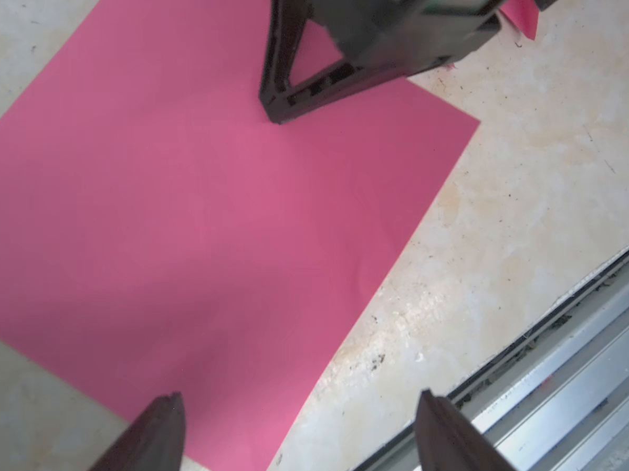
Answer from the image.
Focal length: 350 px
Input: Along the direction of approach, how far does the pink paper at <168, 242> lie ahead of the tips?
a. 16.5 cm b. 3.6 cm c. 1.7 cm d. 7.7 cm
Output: d
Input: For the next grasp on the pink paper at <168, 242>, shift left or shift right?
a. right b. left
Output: b
